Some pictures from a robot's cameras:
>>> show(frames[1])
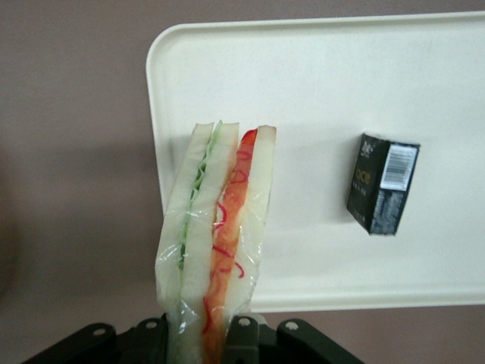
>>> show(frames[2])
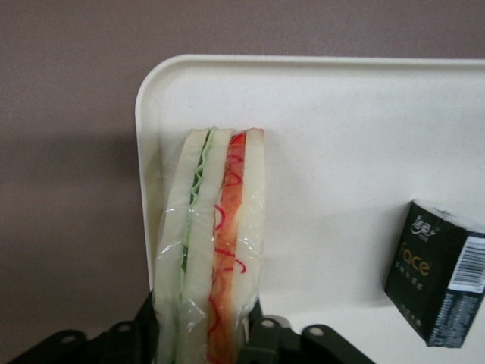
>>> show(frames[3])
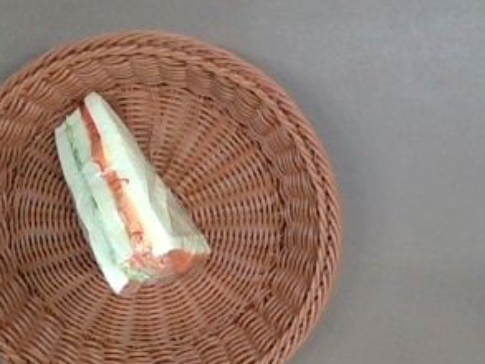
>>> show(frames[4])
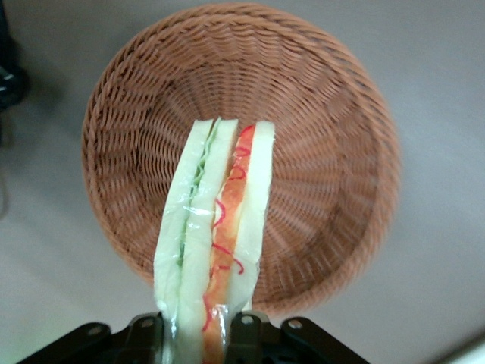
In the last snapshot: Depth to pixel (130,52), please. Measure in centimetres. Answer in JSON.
{"estimate_cm": 24.8}
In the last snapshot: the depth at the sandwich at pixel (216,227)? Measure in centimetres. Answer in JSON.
{"estimate_cm": 13.4}
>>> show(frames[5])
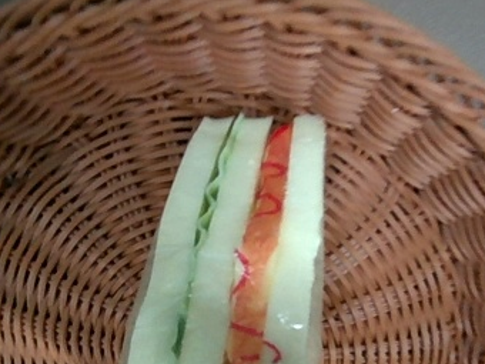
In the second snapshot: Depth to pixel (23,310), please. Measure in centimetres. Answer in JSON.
{"estimate_cm": 21.7}
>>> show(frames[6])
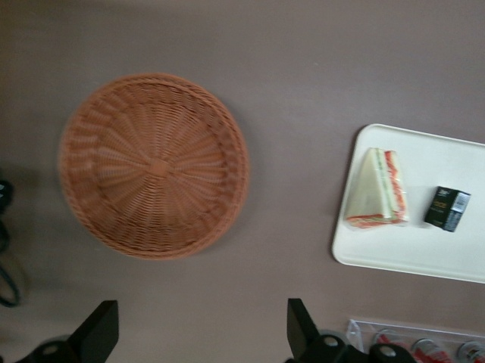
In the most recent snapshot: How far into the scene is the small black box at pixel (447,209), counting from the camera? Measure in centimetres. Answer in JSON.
{"estimate_cm": 51.1}
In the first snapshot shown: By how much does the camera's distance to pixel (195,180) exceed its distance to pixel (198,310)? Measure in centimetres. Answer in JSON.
{"estimate_cm": 3.6}
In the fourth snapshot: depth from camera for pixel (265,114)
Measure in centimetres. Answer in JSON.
{"estimate_cm": 28.0}
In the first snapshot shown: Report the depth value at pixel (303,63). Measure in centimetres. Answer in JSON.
{"estimate_cm": 24.5}
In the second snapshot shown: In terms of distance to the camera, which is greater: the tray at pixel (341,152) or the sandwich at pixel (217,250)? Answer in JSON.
{"estimate": "tray"}
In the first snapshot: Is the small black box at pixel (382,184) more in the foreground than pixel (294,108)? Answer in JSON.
{"estimate": true}
